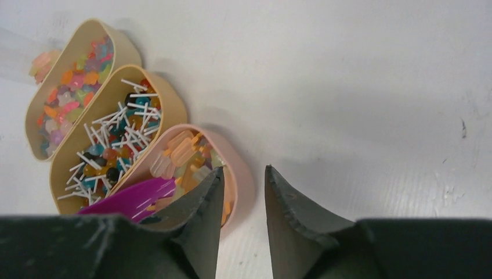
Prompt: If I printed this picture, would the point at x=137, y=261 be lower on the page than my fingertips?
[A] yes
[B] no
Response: [A] yes

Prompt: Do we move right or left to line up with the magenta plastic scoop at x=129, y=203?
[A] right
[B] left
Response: [B] left

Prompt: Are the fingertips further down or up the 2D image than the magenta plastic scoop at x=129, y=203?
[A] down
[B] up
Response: [B] up

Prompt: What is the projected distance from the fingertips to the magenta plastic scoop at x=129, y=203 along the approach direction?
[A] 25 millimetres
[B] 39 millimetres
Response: [A] 25 millimetres

